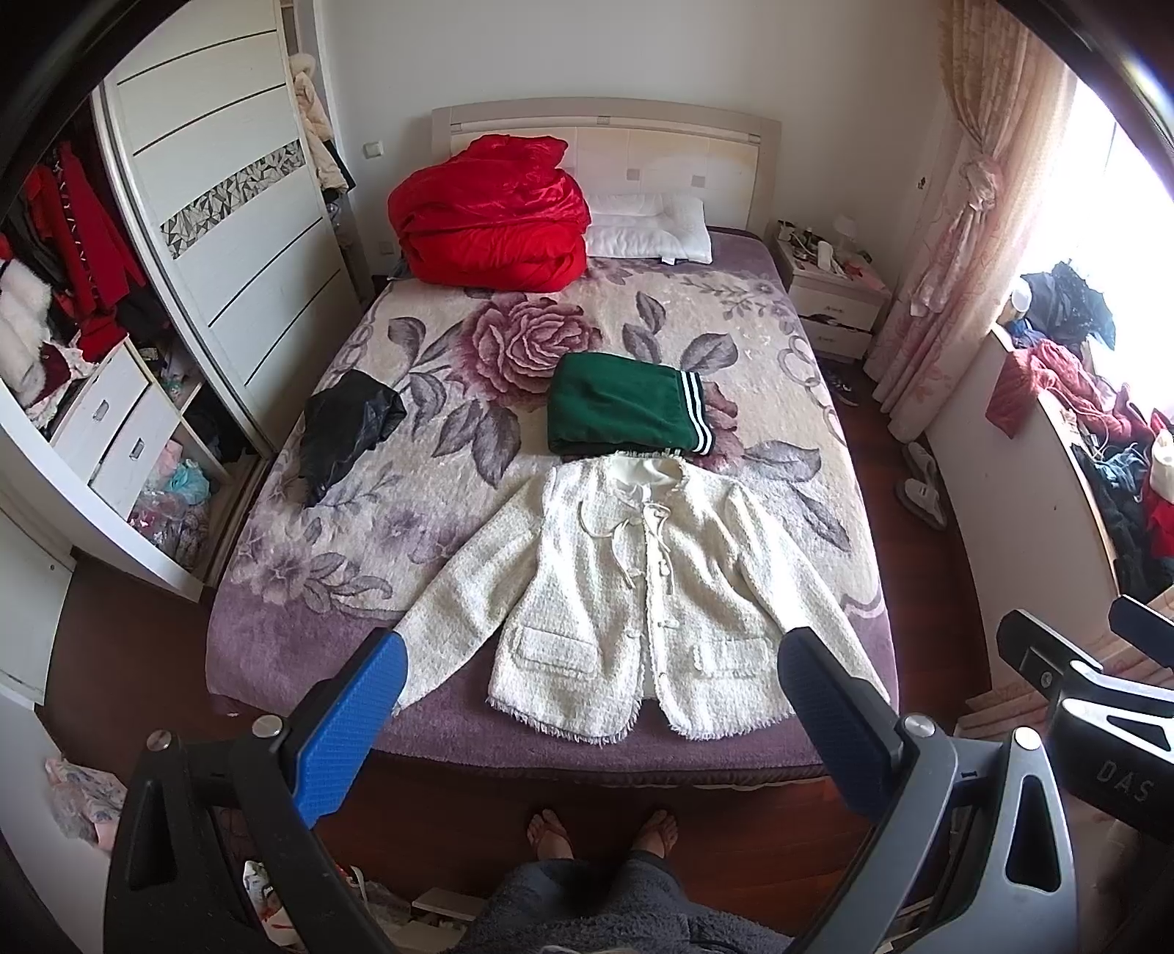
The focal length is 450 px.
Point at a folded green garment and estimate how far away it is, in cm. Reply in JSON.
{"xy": [624, 404], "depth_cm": 86.6}
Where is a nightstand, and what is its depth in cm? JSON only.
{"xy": [830, 294], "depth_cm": 134.6}
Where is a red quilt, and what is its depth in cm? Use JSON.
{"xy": [492, 213], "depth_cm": 102.4}
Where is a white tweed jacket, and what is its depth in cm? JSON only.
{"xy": [632, 588], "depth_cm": 71.5}
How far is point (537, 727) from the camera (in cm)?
59.6
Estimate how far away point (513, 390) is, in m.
1.001
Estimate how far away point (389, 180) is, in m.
1.322
